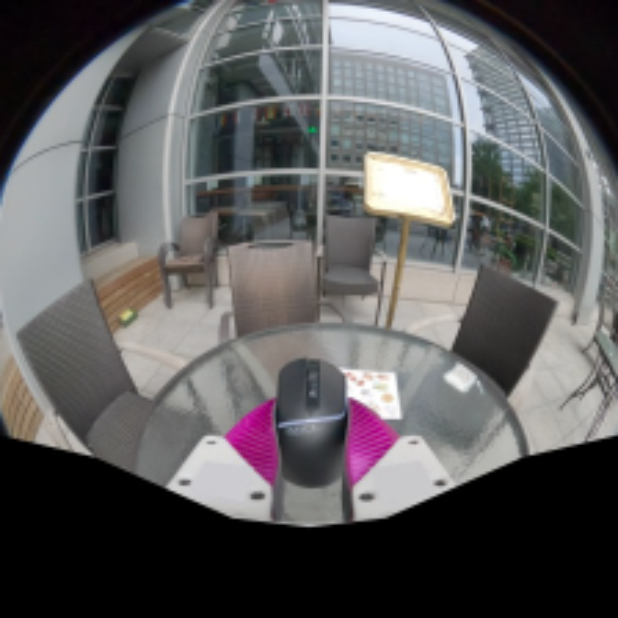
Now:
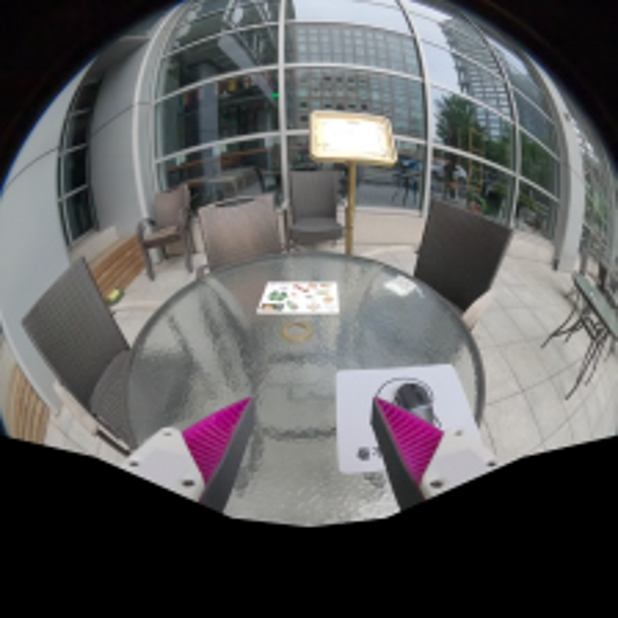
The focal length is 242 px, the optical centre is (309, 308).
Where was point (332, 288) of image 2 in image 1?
[391, 382]
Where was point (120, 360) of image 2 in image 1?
[124, 401]
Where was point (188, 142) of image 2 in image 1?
[222, 167]
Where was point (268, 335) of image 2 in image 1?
hidden
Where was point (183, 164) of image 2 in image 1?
[214, 189]
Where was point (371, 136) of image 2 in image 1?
[428, 189]
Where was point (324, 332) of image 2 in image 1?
hidden
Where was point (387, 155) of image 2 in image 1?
[445, 214]
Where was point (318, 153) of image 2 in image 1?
[373, 203]
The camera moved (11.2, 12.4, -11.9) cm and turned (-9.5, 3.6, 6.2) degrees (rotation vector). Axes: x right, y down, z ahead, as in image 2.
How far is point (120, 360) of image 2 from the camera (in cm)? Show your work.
Same point in image 1: (124, 401)
Lens distortion: too large to triangulate
Estimated depth ≈ 91.4 cm
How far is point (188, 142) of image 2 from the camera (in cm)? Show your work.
Same point in image 1: (222, 167)
Lens distortion: too large to triangulate
Estimated depth ≈ 229.9 cm
